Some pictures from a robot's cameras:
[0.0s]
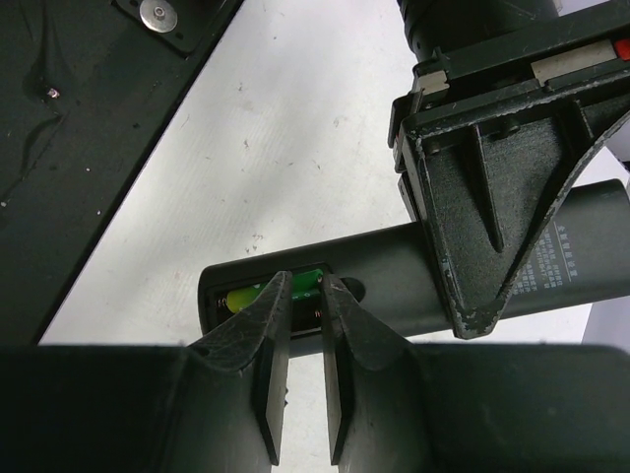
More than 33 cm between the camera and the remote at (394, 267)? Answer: Nope.
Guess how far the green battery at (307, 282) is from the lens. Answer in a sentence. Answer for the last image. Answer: The green battery at (307, 282) is at a depth of 16.4 cm.
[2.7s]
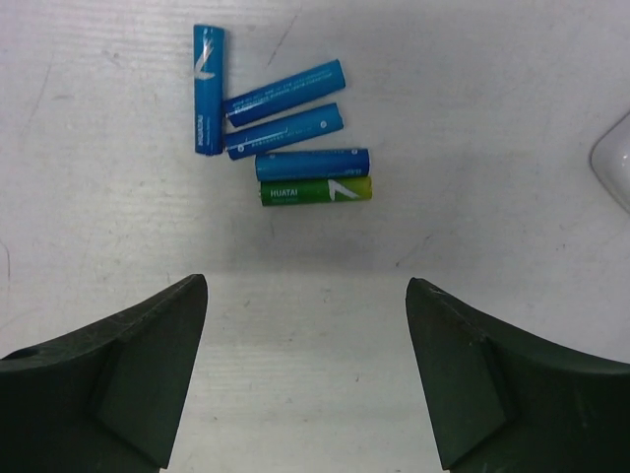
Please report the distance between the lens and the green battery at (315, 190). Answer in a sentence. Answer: The distance from the camera to the green battery at (315, 190) is 14.8 cm.
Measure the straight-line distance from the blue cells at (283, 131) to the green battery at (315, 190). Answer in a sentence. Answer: The vector from the blue cells at (283, 131) to the green battery at (315, 190) has a length of 2.5 cm.
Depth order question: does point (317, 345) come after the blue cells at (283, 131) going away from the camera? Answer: Yep.
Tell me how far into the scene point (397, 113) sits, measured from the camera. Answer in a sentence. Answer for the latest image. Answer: The camera's distance to point (397, 113) comes out to 14.7 cm.
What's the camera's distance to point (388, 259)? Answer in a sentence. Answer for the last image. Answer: The depth of point (388, 259) is 17.3 cm.
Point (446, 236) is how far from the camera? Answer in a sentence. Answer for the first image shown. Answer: The depth at point (446, 236) is 14.8 cm.
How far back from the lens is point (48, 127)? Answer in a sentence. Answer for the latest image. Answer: Point (48, 127) appears at a camera distance of 14.3 cm.
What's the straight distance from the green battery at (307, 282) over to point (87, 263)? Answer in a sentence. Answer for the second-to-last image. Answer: The green battery at (307, 282) and point (87, 263) are 22.7 cm apart.
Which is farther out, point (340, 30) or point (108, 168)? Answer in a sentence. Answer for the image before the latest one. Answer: In terms of distance to the camera, between point (340, 30) and point (108, 168) the larger belongs to point (340, 30).
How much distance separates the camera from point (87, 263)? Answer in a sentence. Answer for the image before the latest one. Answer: In camera coordinates, point (87, 263) has a depth of 30.6 cm.
